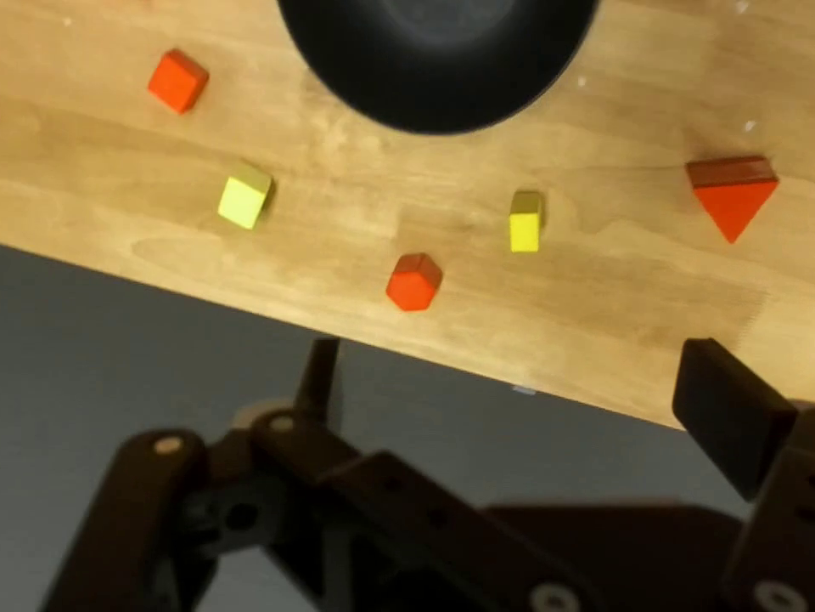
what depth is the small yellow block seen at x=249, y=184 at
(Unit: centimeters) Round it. 45
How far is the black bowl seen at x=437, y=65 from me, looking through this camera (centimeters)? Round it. 39
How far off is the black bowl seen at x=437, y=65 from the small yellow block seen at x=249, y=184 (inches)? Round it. 6
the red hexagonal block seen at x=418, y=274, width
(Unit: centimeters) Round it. 4
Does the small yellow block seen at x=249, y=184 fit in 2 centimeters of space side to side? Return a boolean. False
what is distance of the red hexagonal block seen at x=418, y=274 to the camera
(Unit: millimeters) 459
